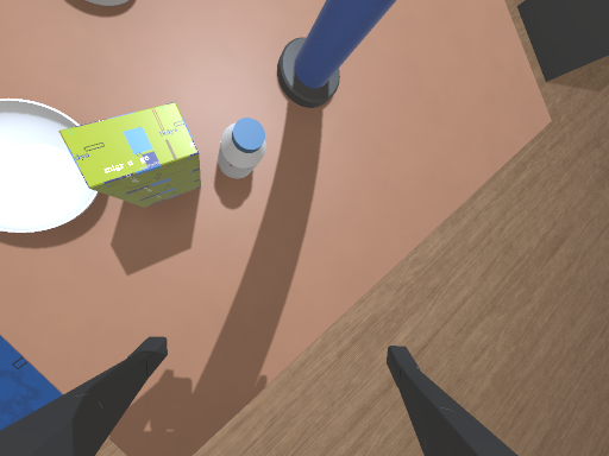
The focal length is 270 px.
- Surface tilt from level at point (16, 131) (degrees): 34 degrees
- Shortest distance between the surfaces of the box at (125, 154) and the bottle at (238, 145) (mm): 31 millimetres
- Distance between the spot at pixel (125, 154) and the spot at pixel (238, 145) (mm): 101 millimetres
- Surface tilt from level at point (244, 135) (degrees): 0 degrees
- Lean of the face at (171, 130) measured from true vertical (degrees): 90 degrees
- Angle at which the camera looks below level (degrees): 69 degrees
